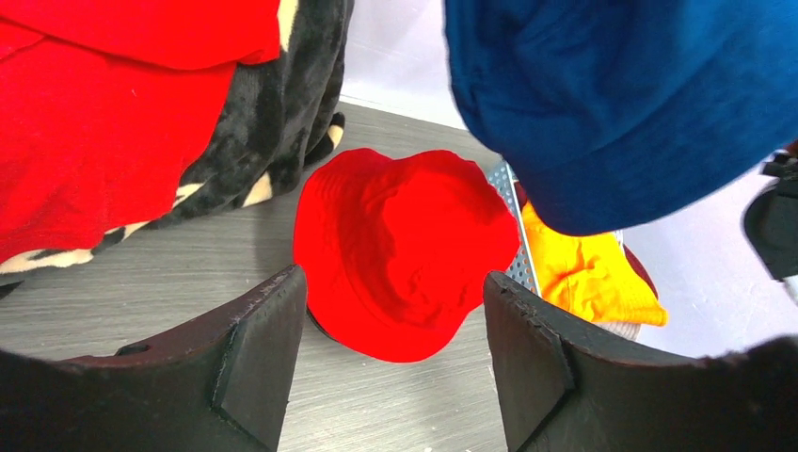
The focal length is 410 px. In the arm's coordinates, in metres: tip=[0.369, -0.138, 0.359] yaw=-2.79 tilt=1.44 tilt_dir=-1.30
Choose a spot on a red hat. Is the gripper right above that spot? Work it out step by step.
Red hat: at (406, 231)
Where the gripper would land: (219, 398)
Error right in the picture ≈ 0.082 m
Error up in the picture ≈ 0.106 m
Picture right, in the arm's axes = (cos(yaw), sin(yaw)) = (cos(-2.79), sin(-2.79)) = (-0.939, -0.344)
Picture up, in the arm's axes = (-sin(yaw), cos(yaw)) = (0.344, -0.939)
Move = error right × picture right + error up × picture up = 0.082 × (-0.939, -0.344) + 0.106 × (0.344, -0.939) = (-0.041, -0.128) m
New position = tip + move = (0.369, -0.138) + (-0.041, -0.128) = (0.328, -0.266) m
Length of the move = √((-0.041)² + (-0.128)²) = 0.134 m
Lined up (within 0.02 m)? 0.134 ≥ 0.02, so no
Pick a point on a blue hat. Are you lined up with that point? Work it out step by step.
Blue hat: at (627, 98)
Where the gripper would land: (219, 398)
Error right in the picture ≈ 0.096 m
Error up in the picture ≈ 0.094 m
Picture right, in the arm's axes = (cos(yaw), sin(yaw)) = (cos(-2.79), sin(-2.79)) = (-0.939, -0.344)
Picture up, in the arm's axes = (-sin(yaw), cos(yaw)) = (0.344, -0.939)
Move = error right × picture right + error up × picture up = 0.096 × (-0.939, -0.344) + 0.094 × (0.344, -0.939) = (-0.058, -0.121) m
New position = tip + move = (0.369, -0.138) + (-0.058, -0.121) = (0.311, -0.259) m
Length of the move = √((-0.058)² + (-0.121)²) = 0.134 m
Lined up (within 0.02 m)? 0.134 ≥ 0.02, so no
